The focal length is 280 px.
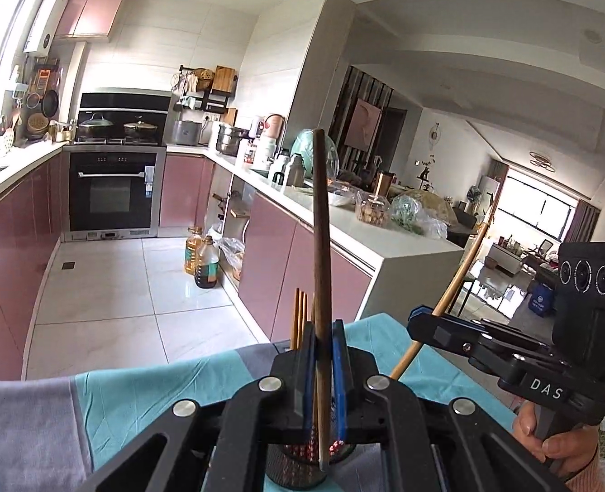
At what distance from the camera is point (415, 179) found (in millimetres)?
4329

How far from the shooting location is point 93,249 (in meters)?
1.67

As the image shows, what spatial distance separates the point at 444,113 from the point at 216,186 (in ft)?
12.36

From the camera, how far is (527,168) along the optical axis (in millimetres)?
4347

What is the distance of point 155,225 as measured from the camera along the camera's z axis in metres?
2.06

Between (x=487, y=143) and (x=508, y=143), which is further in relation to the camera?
(x=487, y=143)

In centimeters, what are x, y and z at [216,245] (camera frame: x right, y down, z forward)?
(-53.8, -0.7, 169.9)

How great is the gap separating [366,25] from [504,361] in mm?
2739

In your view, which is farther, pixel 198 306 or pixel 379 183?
pixel 198 306

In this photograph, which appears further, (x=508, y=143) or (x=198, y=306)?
(x=508, y=143)

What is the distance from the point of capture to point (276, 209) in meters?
1.13

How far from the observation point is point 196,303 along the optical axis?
153.9 cm

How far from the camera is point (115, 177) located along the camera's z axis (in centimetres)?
169.7

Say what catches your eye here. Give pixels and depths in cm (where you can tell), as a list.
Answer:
- white tiled floor [137,291]: 145.3 cm
- dark brown chopstick [321,236]

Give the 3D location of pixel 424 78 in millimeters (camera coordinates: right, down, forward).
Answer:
(1477, -2124, 2794)

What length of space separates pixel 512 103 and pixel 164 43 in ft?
12.21

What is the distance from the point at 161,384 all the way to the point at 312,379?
0.30m

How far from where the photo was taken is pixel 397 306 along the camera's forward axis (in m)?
0.85
